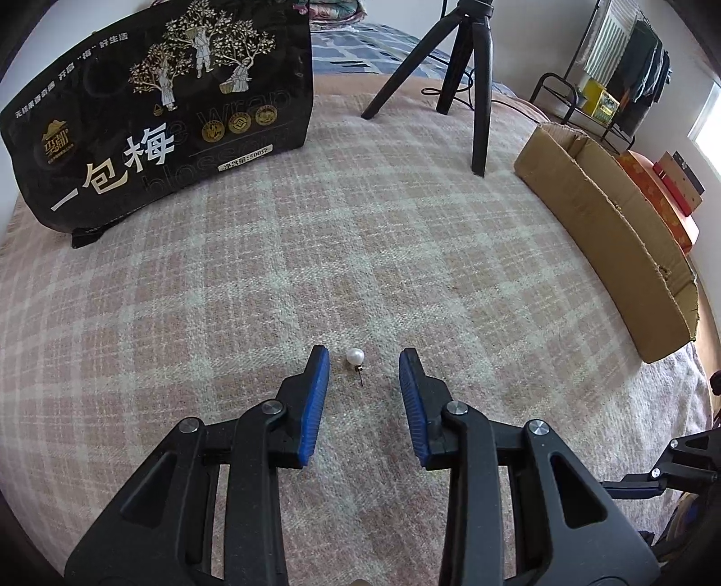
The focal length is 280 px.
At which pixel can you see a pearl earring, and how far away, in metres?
(354, 357), 0.129 metres

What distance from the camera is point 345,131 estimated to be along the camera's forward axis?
0.761 ft

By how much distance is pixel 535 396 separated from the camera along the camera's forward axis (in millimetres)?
129

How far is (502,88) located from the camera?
51.1cm

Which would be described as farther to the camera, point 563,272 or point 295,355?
point 563,272

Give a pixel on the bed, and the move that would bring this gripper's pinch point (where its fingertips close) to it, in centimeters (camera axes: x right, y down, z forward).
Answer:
(315, 252), offset (-2.6, -5.3, 2.7)

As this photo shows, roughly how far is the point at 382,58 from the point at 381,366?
0.643 metres

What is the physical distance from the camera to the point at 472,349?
0.461ft

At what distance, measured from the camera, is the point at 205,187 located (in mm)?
175

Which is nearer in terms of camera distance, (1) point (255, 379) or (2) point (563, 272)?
(1) point (255, 379)

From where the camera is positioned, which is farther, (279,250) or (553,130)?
(553,130)

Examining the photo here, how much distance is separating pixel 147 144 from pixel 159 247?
2.84 inches

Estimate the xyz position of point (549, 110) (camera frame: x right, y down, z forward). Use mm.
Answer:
(1547, -1426, 1544)

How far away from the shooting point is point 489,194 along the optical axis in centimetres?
21.5

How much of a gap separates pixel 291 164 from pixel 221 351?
0.148m

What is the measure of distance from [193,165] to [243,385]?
0.508 feet

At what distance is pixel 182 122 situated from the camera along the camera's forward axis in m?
0.133

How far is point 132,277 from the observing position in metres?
0.131

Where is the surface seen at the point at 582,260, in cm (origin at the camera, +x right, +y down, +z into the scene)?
(20.4, -2.2, 19.5)
